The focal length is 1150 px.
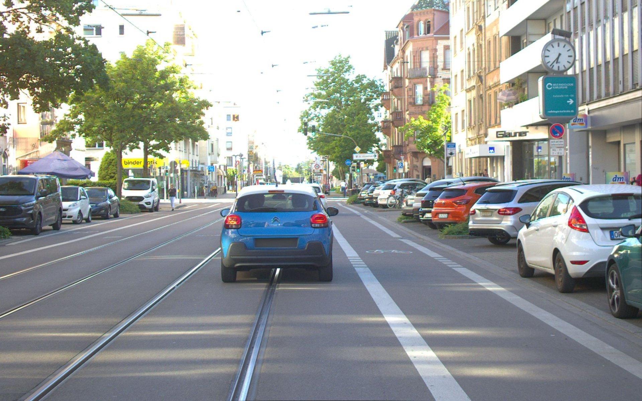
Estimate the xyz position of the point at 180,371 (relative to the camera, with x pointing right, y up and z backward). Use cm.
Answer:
(-110, -138, -910)

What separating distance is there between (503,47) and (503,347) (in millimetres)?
64359

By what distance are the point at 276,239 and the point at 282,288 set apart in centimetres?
92

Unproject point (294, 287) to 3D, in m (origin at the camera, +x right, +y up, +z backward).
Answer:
(-0.35, -1.26, -16.01)

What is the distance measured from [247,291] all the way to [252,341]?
4.88 meters

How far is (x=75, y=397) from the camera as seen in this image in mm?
8054

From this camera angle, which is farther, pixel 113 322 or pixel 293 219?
pixel 293 219

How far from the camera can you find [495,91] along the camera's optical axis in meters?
76.0

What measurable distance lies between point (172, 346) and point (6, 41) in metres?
24.1

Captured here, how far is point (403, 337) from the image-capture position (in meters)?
11.1

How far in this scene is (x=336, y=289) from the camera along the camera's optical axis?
15.9 metres

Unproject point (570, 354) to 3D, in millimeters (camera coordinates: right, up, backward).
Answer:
(2235, -1395, -10188)

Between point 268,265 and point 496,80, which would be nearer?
point 268,265

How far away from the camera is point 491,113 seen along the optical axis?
78749 millimetres

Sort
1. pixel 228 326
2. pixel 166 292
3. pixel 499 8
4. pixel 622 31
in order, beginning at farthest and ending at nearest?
pixel 499 8
pixel 622 31
pixel 166 292
pixel 228 326

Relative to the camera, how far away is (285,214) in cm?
1655

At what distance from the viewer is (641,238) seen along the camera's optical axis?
1208cm

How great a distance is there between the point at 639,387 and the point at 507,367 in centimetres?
123

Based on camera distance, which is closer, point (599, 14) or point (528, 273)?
point (528, 273)

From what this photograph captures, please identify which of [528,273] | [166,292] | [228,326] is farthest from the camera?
[528,273]

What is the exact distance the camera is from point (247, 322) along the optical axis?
480 inches

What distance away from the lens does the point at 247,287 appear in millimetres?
16114

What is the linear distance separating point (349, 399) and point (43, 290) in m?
9.04
